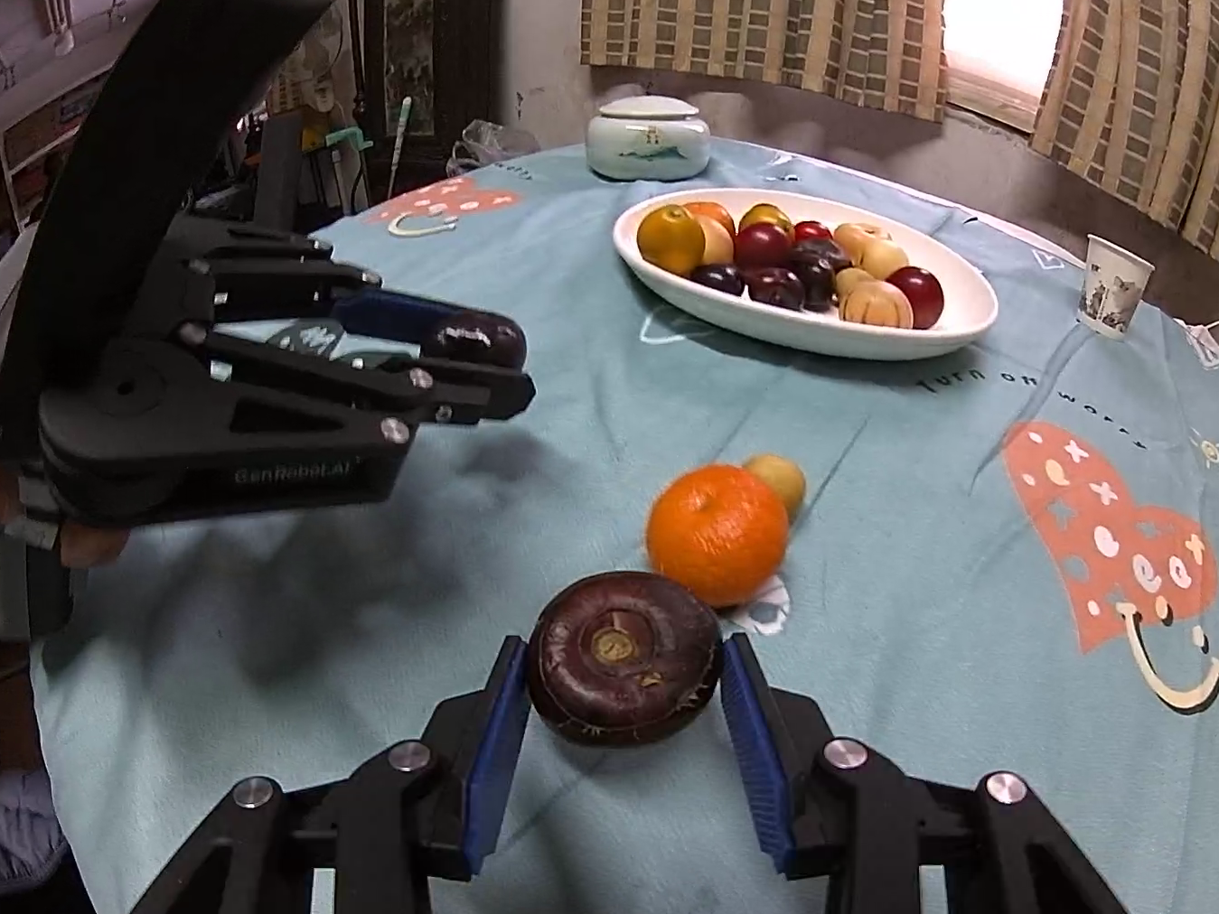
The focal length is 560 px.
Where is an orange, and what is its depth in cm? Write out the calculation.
Position in the image: (719, 525)
Opposite edges: (661, 495), (777, 568)
Span in pixels = √((777 − 661)² + (568 − 495)²) = 137 px
Physical span ≈ 4.2 cm
Distance = focal length × physical span / span in pixels = 560 × 4.2 / 137 = 17.2 cm
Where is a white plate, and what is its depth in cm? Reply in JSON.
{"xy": [970, 304], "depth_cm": 29.2}
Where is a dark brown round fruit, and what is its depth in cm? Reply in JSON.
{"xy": [624, 663], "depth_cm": 10.8}
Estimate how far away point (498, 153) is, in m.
1.016
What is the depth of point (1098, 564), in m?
0.180
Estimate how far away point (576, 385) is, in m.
0.253
